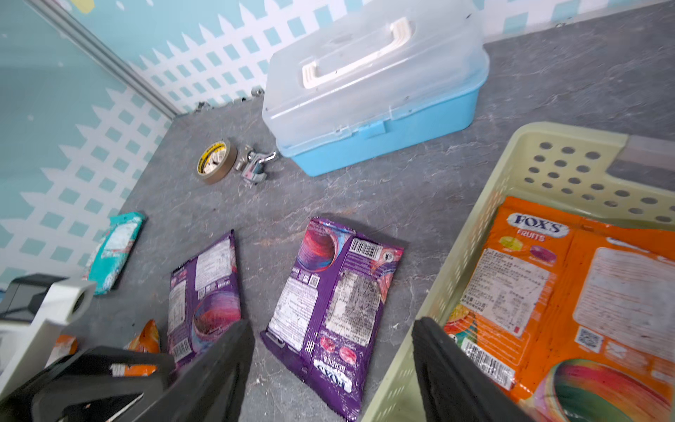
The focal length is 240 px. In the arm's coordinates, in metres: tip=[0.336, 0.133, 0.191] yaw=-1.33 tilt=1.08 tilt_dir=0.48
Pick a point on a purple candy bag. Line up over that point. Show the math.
Purple candy bag: pixel (320, 333)
Going straight down, the gripper lands at: (404, 355)
Gap right in the picture: about -0.084 m
Gap up in the picture: about 0.019 m
Picture right, in the arm's axes = (cos(yaw), sin(yaw)) = (cos(-1.33), sin(-1.33)) = (0.238, -0.971)
Picture up, in the arm's axes = (-sin(yaw), cos(yaw)) = (0.971, 0.238)
Move = gap right * picture right + gap up * picture up = -0.084 * (0.238, -0.971) + 0.019 * (0.971, 0.238) = (-0.002, 0.086) m
New position = tip + move = (0.336, 0.133) + (-0.002, 0.086) = (0.334, 0.219) m
Length of the move = sqrt((-0.002)^2 + 0.086^2) = 0.086 m
Lined up already (within 0.02 m)? 0.086 >= 0.02, so no
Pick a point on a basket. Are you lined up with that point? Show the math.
Basket: pixel (556, 159)
Going straight down, the gripper lands at: (404, 355)
Gap right in the picture: about 0.158 m
Gap up in the picture: about 0.131 m
Picture right, in the arm's axes = (cos(yaw), sin(yaw)) = (cos(-1.33), sin(-1.33)) = (0.238, -0.971)
Picture up, in the arm's axes = (-sin(yaw), cos(yaw)) = (0.971, 0.238)
Move = gap right * picture right + gap up * picture up = 0.158 * (0.238, -0.971) + 0.131 * (0.971, 0.238) = (0.165, -0.122) m
New position = tip + move = (0.336, 0.133) + (0.165, -0.122) = (0.501, 0.011) m
Length of the move = sqrt(0.165^2 + (-0.122)^2) = 0.205 m
Lined up (within 0.02 m)? 0.205 >= 0.02, so no
